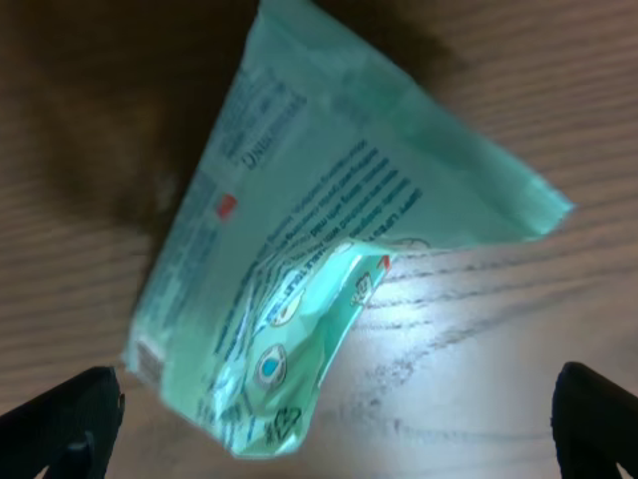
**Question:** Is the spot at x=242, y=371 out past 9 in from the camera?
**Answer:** no

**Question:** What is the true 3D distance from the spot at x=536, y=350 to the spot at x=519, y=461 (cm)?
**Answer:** ~5.8 cm

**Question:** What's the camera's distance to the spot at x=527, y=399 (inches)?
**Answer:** ~6.7 in

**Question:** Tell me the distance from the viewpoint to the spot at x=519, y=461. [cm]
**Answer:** ~18.4 cm

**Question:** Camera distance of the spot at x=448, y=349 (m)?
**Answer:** ~0.157 m

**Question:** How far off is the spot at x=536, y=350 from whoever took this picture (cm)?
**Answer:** ~16.1 cm

